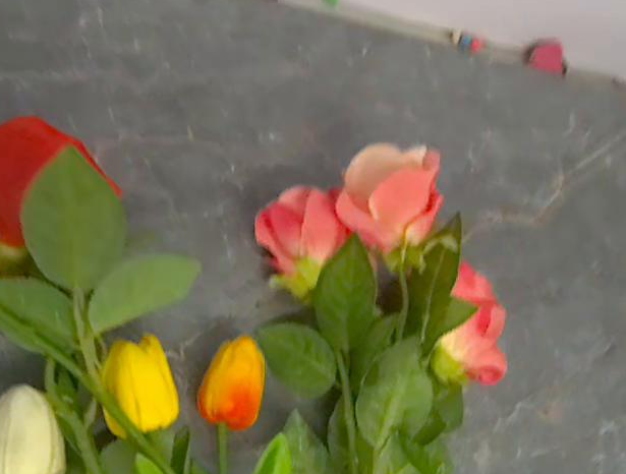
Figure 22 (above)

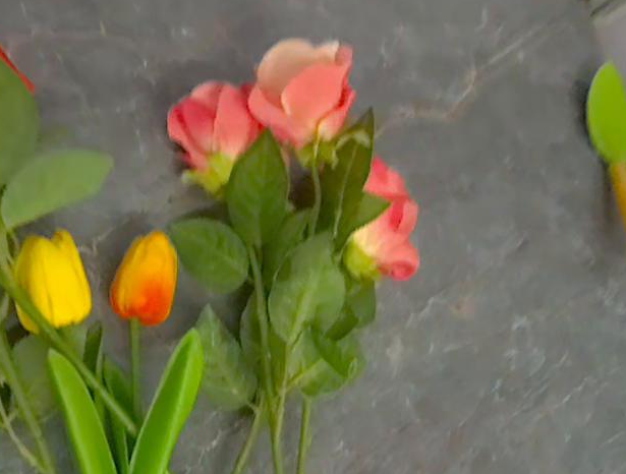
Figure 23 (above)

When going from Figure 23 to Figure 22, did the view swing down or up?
up

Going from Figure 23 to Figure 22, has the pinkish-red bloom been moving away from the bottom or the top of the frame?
the top

